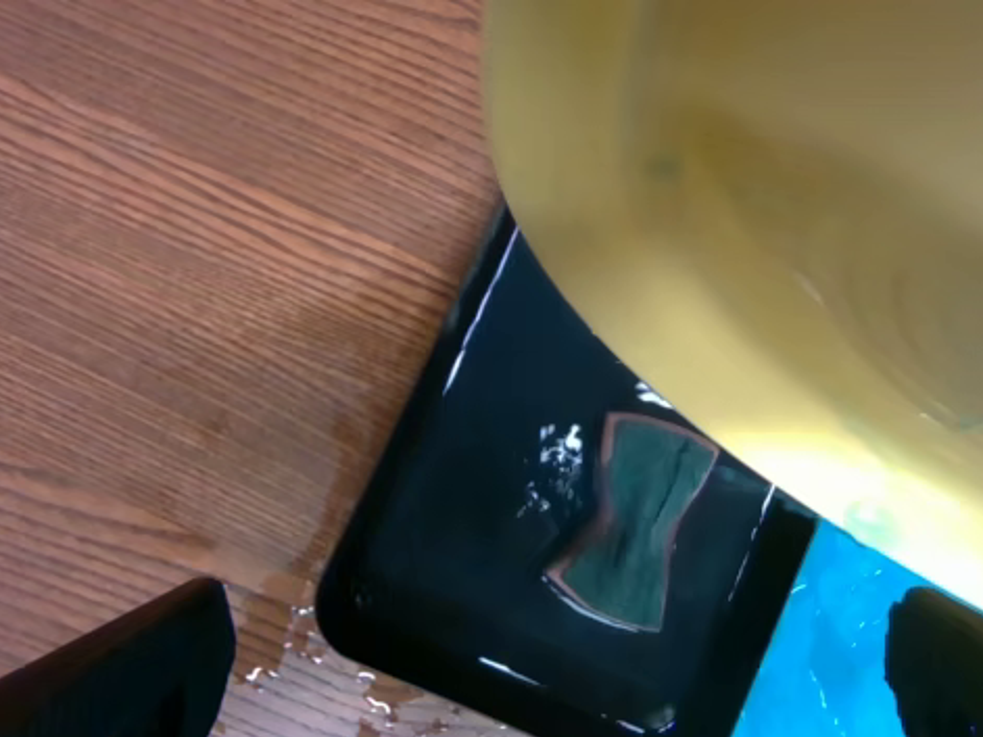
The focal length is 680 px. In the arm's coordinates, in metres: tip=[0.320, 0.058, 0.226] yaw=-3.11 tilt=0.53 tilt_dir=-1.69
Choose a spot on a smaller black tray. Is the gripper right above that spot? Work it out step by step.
Smaller black tray: at (458, 525)
Spot straight below the gripper: (515, 481)
Gap right in the image ≈ -0.027 m
Gap up in the image ≈ -0.020 m
Image right, in the arm's axes = (cos(yaw), sin(yaw)) = (cos(-3.11), sin(-3.11)) = (-1.000, -0.032)
Image up, in the arm's axes = (-sin(yaw), cos(yaw)) = (0.032, -1.000)
Move = gap right × image right + gap up × image up = -0.027 × (-1.000, -0.032) + (-0.020) × (0.032, -1.000) = (0.026, 0.021) m
Target = tip + move = (0.320, 0.058) + (0.026, 0.021) = (0.346, 0.079) m
Distance to move = √(0.026² + 0.021²) = 0.033 m
Lined up (within 0.02 m)? 0.033 ≥ 0.02, so no
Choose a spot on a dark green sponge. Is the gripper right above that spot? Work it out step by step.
Dark green sponge: at (633, 525)
Spot straight below the gripper: (515, 481)
Gap right in the image ≈ 0.052 m
Gap up in the image ≈ -0.018 m
Image right, in the arm's axes = (cos(yaw), sin(yaw)) = (cos(-3.11), sin(-3.11)) = (-1.000, -0.032)
Image up, in the arm's axes = (-sin(yaw), cos(yaw)) = (0.032, -1.000)
Move = gap right × image right + gap up × image up = 0.052 × (-1.000, -0.032) + (-0.018) × (0.032, -1.000) = (-0.053, 0.016) m
Target = tip + move = (0.320, 0.058) + (-0.053, 0.016) = (0.267, 0.074) m
Distance to move = √((-0.053)² + 0.016²) = 0.055 m
Lined up (within 0.02 m)? 0.055 ≥ 0.02, so no
